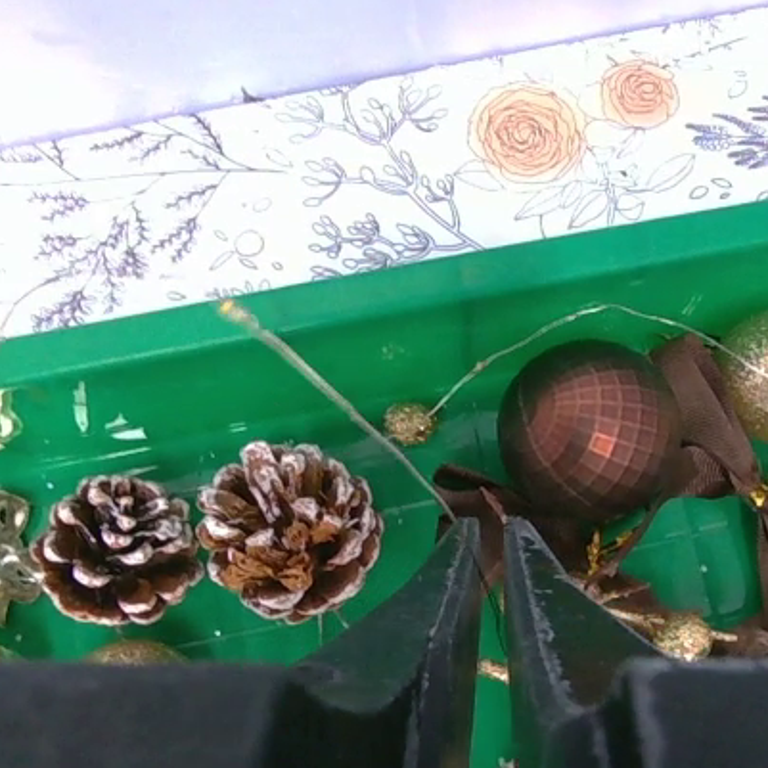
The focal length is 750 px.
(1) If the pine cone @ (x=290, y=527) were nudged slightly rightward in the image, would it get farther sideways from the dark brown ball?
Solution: No
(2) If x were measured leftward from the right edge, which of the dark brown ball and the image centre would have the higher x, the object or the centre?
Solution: The centre
